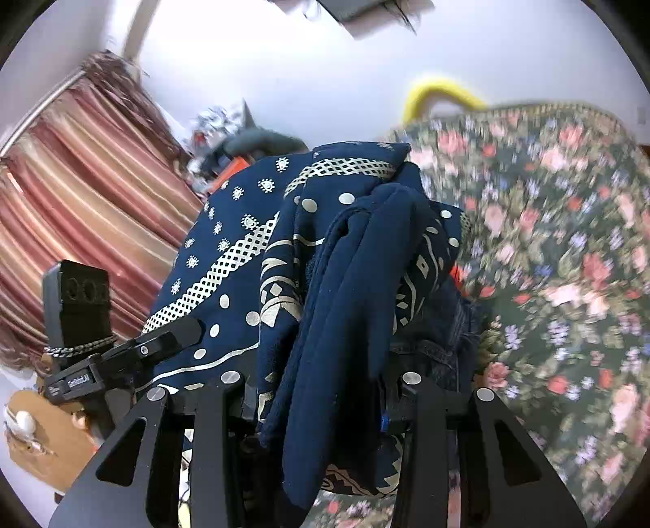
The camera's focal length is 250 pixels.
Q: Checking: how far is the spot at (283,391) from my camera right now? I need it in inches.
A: approximately 2.9 in
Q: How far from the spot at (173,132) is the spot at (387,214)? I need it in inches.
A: approximately 85.3 in
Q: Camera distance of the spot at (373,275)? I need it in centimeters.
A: approximately 8.2 cm
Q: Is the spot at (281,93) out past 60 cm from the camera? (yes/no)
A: yes
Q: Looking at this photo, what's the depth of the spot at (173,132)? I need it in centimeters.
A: approximately 155.5 cm
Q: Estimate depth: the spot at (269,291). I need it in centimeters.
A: approximately 10.1 cm
